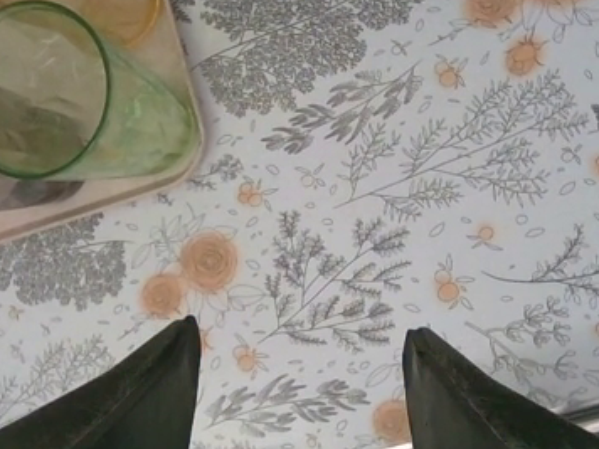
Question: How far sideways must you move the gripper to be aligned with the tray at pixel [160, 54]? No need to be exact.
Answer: left 0.10 m

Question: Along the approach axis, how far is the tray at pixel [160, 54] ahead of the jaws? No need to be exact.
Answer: approximately 0.30 m

